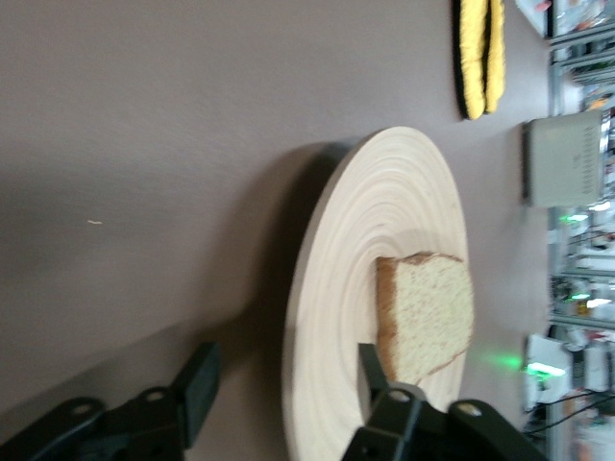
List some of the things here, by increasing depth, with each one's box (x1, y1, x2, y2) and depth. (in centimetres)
round wooden plate: [283, 127, 467, 461]; 30.7 cm
bread slice: [377, 253, 475, 384]; 33.5 cm

